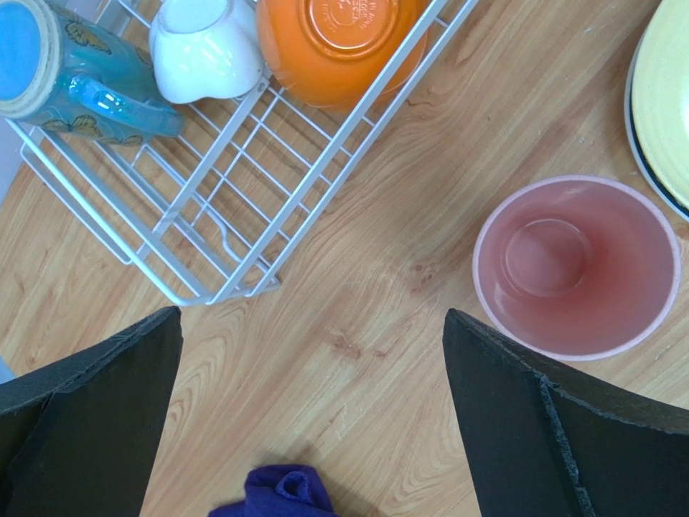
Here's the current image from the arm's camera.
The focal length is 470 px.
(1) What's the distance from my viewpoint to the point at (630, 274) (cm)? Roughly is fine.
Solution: about 26 centimetres
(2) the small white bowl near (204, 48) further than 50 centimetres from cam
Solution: no
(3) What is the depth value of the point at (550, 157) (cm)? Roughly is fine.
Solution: about 34 centimetres
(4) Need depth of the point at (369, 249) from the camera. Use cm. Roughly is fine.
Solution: about 39 centimetres
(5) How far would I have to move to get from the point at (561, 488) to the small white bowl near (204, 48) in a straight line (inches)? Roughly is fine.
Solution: about 13 inches
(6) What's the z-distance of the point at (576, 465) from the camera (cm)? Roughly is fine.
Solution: about 8 centimetres
